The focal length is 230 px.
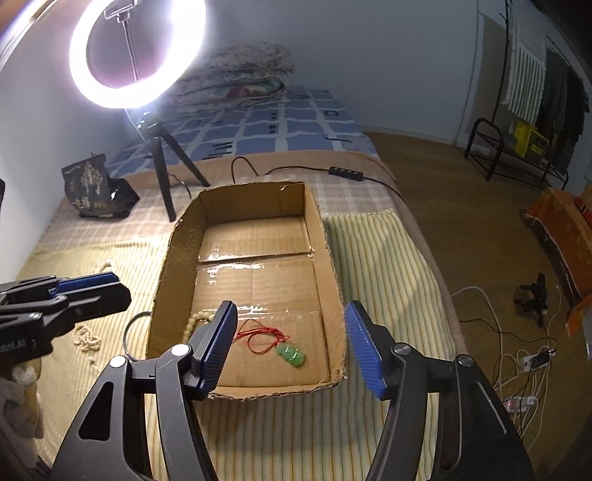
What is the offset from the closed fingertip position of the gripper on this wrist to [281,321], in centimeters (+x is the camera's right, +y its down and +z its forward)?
(-1.2, 4.5, 10.6)

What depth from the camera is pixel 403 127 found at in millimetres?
1422

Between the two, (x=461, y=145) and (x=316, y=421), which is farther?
(x=461, y=145)

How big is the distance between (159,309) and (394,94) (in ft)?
5.793

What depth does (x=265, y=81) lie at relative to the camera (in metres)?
0.838

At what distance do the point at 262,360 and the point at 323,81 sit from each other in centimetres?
157.7

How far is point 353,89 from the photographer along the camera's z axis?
123.6 cm

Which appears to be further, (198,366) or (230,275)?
(230,275)

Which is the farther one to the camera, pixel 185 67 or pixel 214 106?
pixel 214 106

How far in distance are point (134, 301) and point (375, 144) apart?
1509mm

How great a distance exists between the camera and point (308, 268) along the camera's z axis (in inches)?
11.08

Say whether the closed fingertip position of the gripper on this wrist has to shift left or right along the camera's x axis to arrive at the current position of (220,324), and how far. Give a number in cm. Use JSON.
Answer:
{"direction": "left", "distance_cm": 3.3}

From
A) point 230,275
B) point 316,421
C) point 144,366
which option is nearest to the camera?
point 144,366

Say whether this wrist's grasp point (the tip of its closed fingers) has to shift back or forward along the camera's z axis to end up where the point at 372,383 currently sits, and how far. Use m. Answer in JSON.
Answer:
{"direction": "back", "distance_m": 0.059}

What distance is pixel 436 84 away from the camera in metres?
1.091

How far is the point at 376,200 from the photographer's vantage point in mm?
374

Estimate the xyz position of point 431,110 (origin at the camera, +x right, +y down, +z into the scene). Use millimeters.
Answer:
(1077, -1034, 1267)

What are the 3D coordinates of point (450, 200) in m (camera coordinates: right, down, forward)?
(0.796, -0.226, 0.923)

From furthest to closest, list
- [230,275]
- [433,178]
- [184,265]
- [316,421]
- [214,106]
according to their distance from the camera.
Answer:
[433,178], [214,106], [230,275], [184,265], [316,421]

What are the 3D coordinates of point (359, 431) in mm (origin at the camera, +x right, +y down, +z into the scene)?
(66, 179, 158)

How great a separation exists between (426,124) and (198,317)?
1.919 m

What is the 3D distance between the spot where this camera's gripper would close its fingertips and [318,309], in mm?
123

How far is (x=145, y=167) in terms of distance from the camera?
55.3cm

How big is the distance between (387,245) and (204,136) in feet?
2.266

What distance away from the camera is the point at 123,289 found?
110 millimetres

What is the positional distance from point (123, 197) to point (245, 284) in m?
0.347

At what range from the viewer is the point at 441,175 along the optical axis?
1.078 metres
